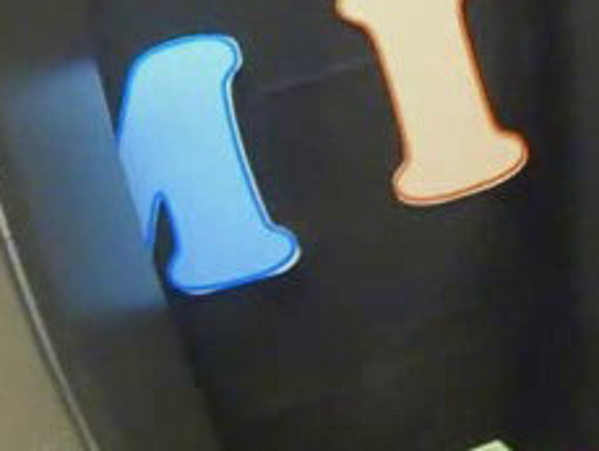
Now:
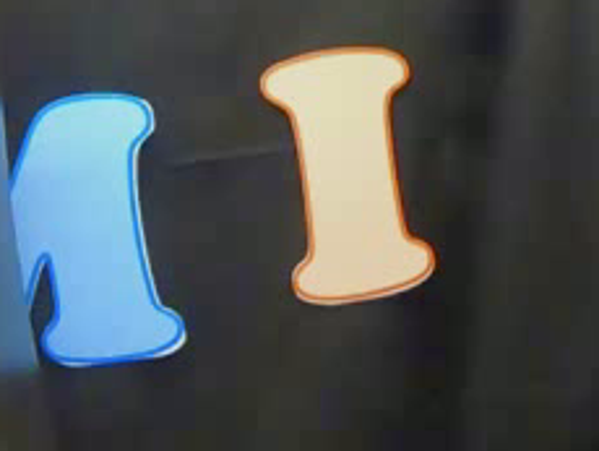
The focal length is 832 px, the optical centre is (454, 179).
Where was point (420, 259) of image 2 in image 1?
[513, 151]
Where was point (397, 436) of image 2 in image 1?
[514, 328]
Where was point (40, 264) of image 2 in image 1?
[155, 203]
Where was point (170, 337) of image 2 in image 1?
[286, 254]
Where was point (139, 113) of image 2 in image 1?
[227, 50]
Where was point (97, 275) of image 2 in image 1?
[210, 205]
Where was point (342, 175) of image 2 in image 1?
[427, 81]
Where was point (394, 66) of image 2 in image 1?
out of view
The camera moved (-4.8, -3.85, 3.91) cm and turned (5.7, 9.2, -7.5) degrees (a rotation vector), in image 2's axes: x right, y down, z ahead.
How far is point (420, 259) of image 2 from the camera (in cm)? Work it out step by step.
In image 1: (513, 151)
Lens distortion: too large to triangulate
Depth ≈ 94.1 cm
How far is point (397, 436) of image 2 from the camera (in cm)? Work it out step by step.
In image 1: (514, 328)
Lens distortion: too large to triangulate
Depth ≈ 93.3 cm
